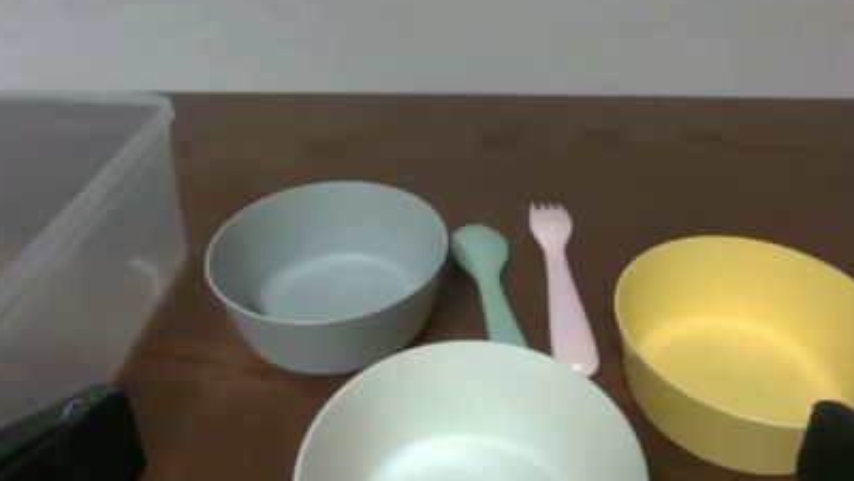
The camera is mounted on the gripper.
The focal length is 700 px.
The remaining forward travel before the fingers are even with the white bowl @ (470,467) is 14.2cm.
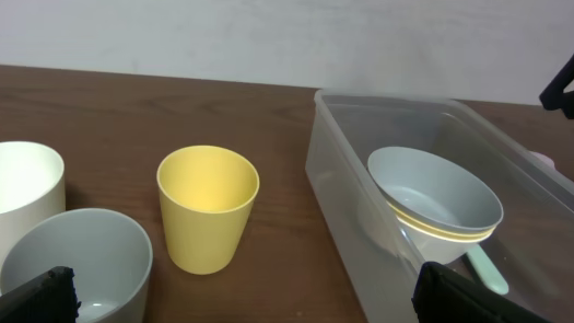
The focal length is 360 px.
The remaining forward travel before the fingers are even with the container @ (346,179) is 18.7cm.
